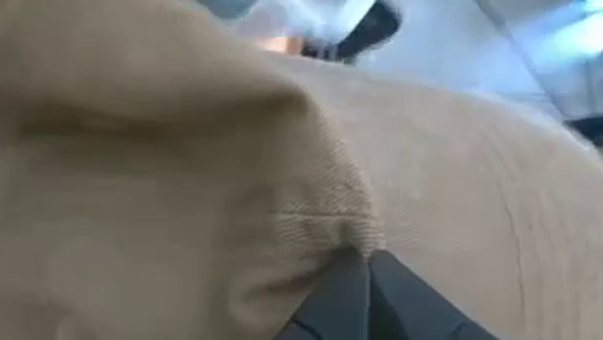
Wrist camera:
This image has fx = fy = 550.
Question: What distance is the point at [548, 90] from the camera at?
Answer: 12.7 feet

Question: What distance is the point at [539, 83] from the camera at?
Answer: 12.4 feet

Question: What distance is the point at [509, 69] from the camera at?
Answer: 11.1 feet

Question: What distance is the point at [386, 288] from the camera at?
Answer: 0.3 feet

